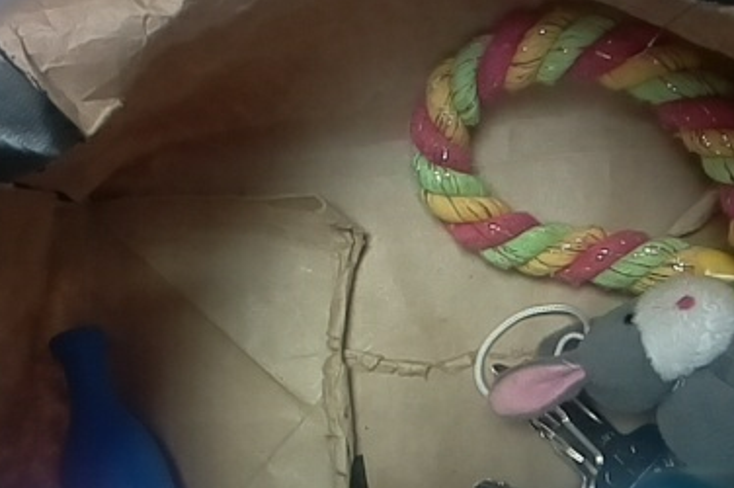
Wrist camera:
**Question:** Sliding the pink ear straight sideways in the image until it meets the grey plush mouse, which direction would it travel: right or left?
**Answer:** right

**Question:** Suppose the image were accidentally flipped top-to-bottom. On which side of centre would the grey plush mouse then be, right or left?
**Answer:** right

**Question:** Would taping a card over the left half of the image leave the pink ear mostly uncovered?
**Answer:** yes

